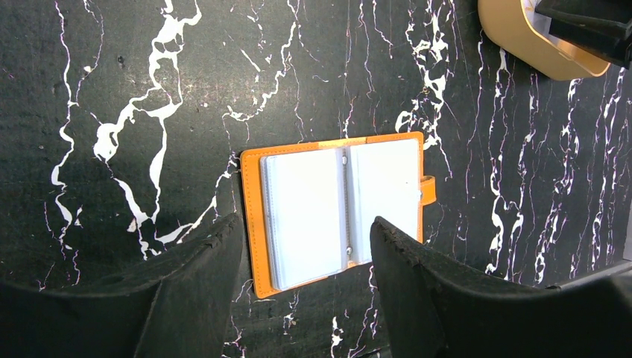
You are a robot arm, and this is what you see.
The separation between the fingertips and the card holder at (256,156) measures 0.08 m.
